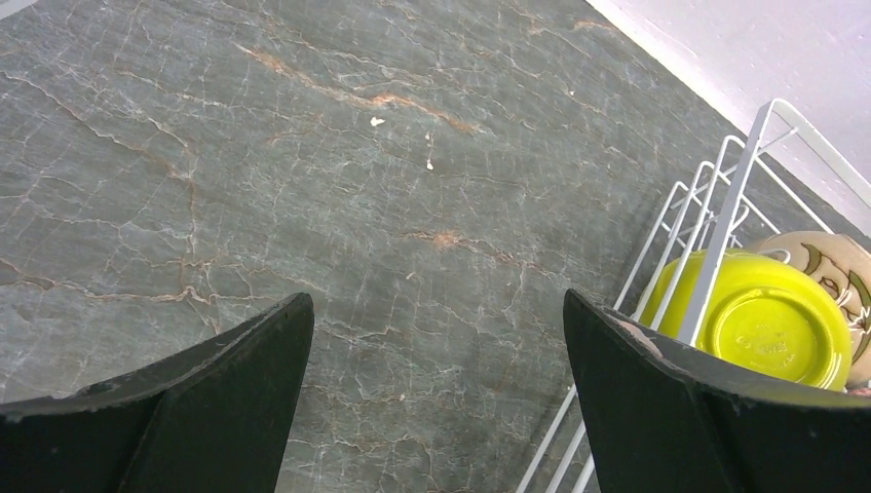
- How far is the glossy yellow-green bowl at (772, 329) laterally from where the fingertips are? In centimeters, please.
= right 17.7
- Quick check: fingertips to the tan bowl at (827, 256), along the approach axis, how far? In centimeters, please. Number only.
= 9.4
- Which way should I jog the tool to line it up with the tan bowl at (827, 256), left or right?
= right
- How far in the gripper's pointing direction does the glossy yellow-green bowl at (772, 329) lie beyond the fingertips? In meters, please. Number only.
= 0.033
